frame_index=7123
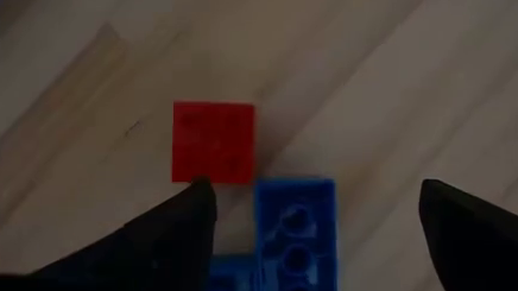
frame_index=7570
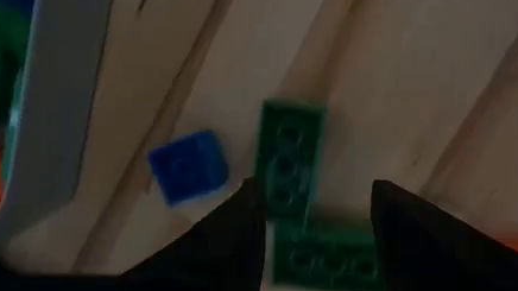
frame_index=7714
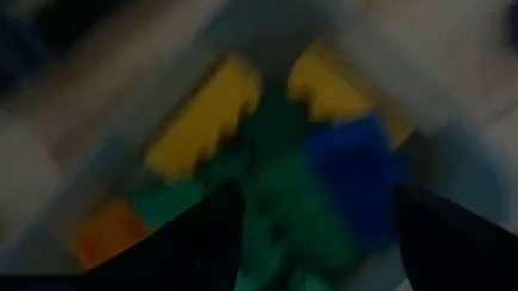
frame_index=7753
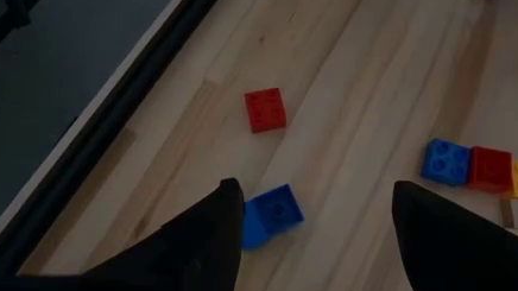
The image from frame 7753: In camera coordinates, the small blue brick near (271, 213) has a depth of 11.7 inches.
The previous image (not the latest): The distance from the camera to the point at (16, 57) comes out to 7.6 inches.
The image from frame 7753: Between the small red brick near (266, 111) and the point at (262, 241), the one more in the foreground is the point at (262, 241).
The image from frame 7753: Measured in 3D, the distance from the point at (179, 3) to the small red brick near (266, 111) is 5.7 inches.
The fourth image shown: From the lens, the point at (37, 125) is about 50.9 inches away.
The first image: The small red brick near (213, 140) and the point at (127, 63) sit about 2.1 inches from each other.
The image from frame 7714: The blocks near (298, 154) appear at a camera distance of 7.2 inches.
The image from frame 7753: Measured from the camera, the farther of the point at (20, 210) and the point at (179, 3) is the point at (179, 3).
